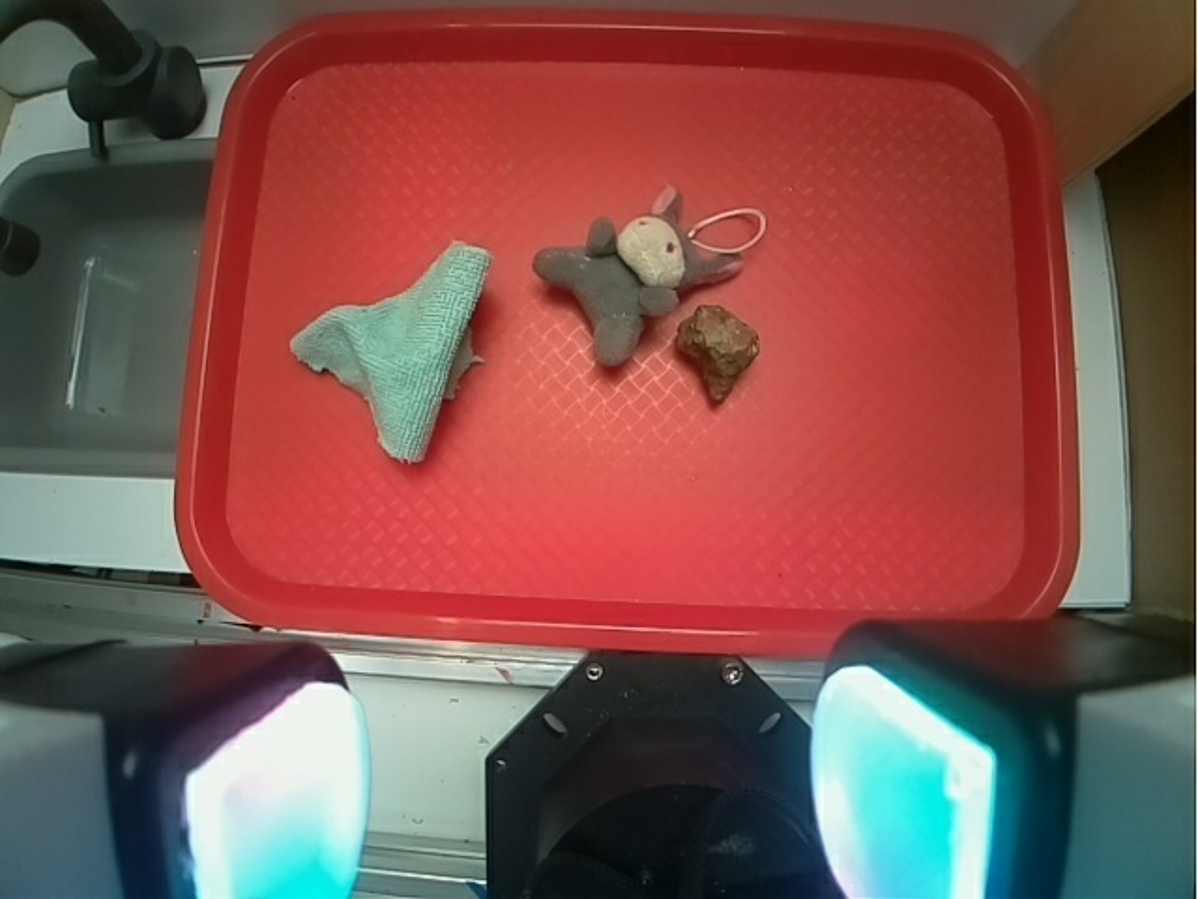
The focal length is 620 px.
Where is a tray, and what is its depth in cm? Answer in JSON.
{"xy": [938, 523], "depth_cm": 27.9}
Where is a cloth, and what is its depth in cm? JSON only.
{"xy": [395, 341], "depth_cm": 25.9}
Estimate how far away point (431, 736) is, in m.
0.284
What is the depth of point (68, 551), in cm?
29.7
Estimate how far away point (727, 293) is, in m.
0.292
